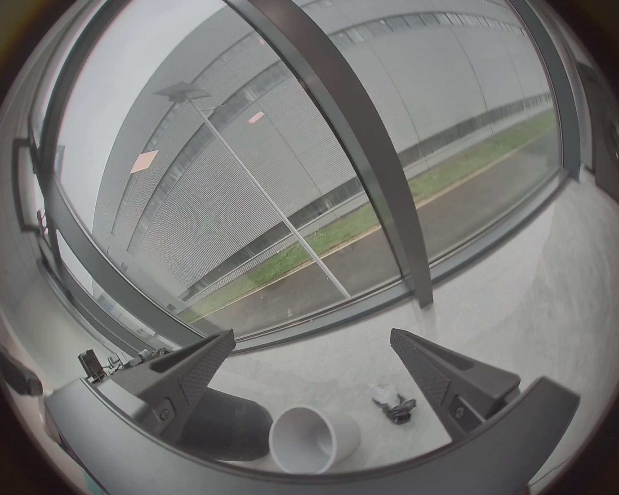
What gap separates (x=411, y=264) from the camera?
0.465 meters

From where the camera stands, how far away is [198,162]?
0.444 meters

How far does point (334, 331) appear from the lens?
0.788 meters

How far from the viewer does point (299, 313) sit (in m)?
0.862

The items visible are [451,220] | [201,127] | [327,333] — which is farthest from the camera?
[327,333]

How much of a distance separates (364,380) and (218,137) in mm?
988

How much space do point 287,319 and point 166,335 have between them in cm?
86.6

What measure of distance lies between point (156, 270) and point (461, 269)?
59.62 inches

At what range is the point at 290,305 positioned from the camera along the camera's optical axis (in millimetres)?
825

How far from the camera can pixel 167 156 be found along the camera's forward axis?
419 millimetres

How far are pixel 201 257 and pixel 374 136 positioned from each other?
0.749 metres

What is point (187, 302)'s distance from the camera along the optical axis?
2.785 ft

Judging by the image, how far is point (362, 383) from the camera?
533 mm

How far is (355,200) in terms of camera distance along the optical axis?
521 mm

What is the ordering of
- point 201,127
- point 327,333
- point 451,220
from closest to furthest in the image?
1. point 201,127
2. point 451,220
3. point 327,333

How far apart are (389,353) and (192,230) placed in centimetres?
91.7

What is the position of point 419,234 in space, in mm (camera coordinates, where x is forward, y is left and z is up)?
(407, -300, 39)

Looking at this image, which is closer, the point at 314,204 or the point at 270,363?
the point at 314,204

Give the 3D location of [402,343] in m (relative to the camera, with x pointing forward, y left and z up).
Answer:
(0.079, -0.052, -0.053)

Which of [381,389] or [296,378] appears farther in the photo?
[296,378]

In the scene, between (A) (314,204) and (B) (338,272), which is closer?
(A) (314,204)

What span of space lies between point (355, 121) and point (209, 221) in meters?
0.558

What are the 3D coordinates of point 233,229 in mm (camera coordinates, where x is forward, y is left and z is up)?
(580, 276, 68)
